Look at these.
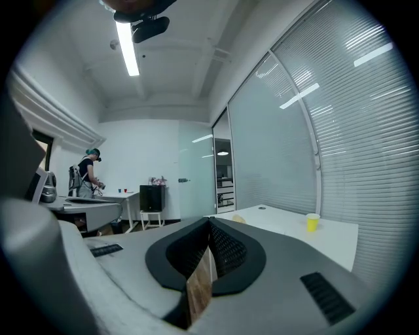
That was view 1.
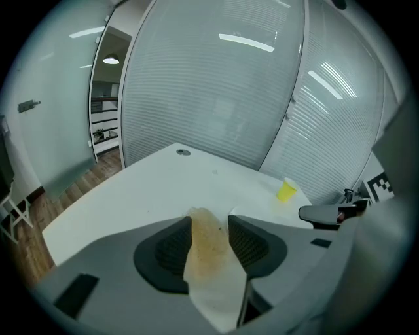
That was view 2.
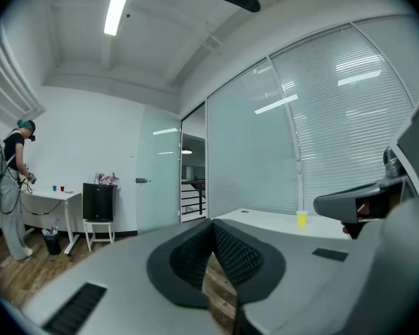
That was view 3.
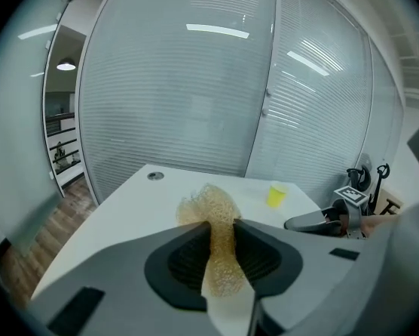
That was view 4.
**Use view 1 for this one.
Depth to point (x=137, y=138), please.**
1.92 m.

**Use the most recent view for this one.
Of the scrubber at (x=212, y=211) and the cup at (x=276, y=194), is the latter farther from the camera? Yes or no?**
Yes.

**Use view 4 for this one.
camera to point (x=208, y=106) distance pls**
0.47 m.

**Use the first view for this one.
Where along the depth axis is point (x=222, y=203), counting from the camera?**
2.67 m.

